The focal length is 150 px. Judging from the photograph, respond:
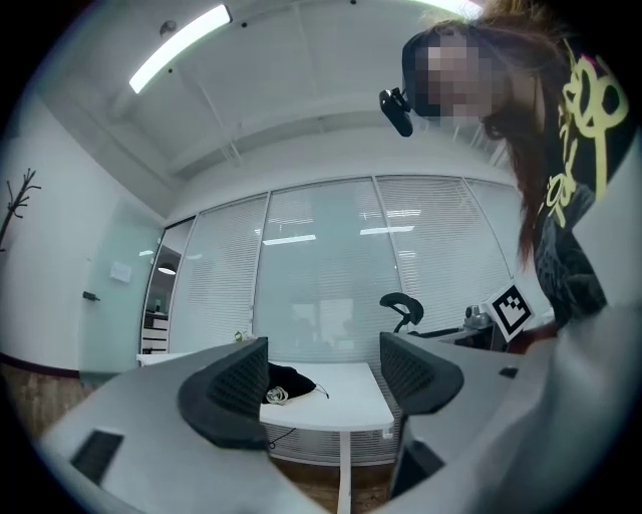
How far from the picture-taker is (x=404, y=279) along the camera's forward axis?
94.9 centimetres

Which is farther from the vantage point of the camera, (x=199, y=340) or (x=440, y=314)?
(x=199, y=340)

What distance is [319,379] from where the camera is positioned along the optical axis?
583 mm

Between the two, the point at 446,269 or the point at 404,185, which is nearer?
the point at 446,269

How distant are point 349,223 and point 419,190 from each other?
2.608 feet

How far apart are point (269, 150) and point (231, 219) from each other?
1.300 m

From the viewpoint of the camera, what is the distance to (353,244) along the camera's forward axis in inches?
44.06

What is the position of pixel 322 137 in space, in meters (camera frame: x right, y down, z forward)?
(-0.012, -1.749, 1.833)

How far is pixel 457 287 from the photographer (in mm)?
850

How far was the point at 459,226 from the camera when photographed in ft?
3.340

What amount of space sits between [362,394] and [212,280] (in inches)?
56.92

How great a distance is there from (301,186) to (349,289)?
44.85 inches

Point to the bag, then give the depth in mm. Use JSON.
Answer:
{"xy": [294, 381], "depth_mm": 444}

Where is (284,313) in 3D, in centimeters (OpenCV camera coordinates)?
(-27.3, 39.2, 100.5)

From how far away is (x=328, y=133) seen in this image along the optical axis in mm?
1860

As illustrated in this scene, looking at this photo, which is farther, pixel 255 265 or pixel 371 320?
pixel 255 265

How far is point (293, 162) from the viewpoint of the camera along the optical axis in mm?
1666

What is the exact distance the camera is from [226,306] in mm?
1088
